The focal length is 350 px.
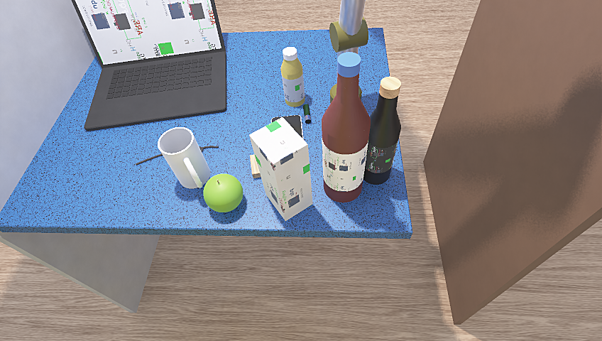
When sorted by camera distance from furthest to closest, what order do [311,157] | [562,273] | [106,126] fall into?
[562,273] → [106,126] → [311,157]

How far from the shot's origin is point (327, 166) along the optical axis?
1.990ft

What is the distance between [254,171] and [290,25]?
1.700m

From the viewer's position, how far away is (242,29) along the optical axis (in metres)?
2.177

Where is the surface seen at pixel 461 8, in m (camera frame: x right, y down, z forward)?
(0.979, -0.988, 2.148)

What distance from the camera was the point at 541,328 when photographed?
111.0 centimetres

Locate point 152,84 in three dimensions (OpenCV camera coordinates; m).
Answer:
(-0.377, -0.218, 0.900)

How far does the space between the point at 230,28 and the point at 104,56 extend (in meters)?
1.387

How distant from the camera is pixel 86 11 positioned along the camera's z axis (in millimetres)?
873

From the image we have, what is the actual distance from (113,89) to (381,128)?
0.705 meters

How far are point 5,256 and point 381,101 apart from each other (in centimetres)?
159.8

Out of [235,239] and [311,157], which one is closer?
[311,157]

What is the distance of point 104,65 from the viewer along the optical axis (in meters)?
0.953

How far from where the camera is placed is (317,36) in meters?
0.992

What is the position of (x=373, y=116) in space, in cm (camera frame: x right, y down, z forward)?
(11.8, -8.9, 57.8)

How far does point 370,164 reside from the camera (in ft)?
2.130

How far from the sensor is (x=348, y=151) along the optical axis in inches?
21.64

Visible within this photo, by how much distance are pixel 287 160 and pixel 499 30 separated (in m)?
0.650

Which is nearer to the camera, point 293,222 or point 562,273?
point 293,222

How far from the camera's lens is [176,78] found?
0.908 metres

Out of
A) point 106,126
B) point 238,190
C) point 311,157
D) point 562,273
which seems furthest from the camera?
point 562,273

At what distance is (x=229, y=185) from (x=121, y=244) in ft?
2.303

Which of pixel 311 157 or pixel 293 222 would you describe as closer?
pixel 293 222
